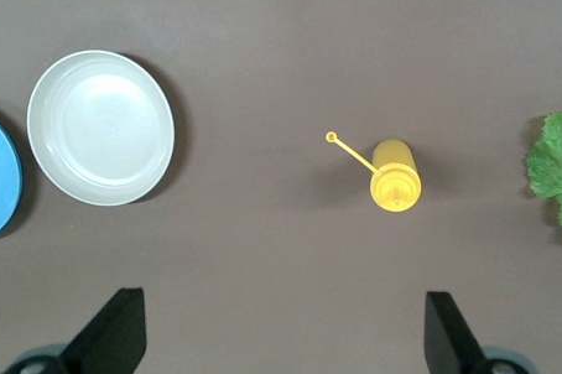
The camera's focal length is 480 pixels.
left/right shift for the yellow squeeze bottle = 83 millimeters to the right
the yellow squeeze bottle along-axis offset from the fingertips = 275 millimeters
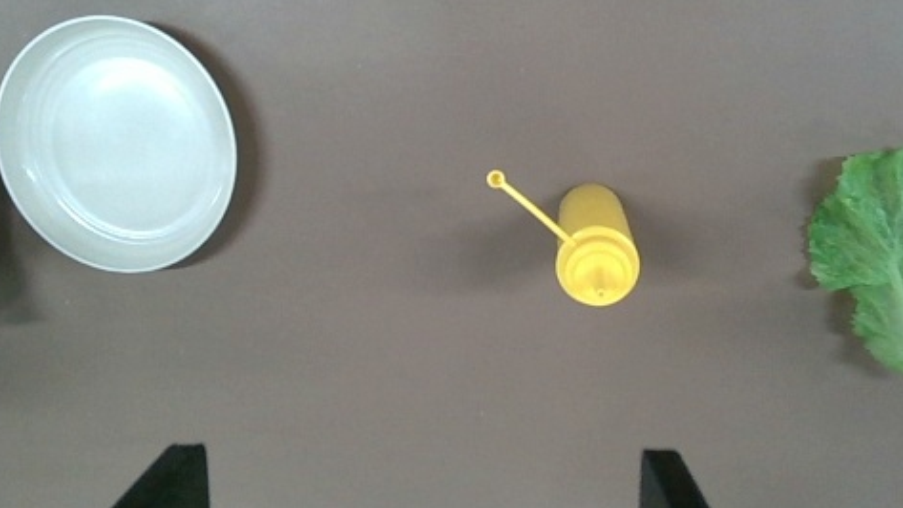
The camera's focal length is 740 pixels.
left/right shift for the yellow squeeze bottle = 78 millimeters to the right
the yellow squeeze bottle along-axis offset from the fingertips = 250 millimeters
